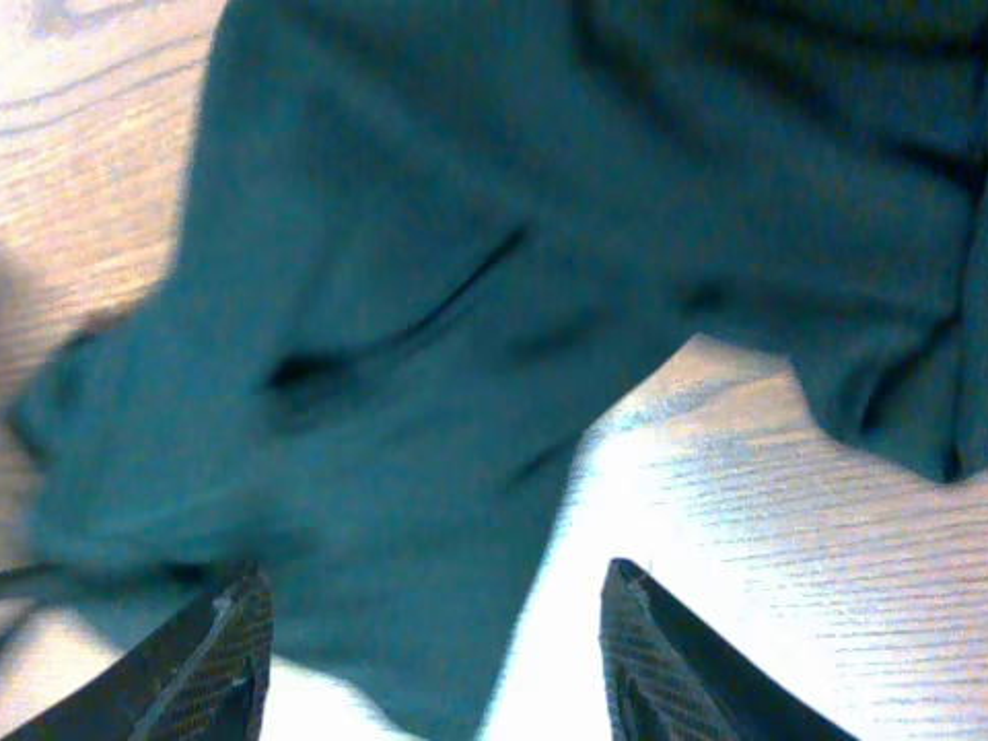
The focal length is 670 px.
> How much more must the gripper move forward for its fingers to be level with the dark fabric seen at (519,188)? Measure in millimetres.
173 mm
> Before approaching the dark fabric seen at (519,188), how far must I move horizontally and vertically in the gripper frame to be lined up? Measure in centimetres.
Right by 2.9 cm and up by 3.0 cm
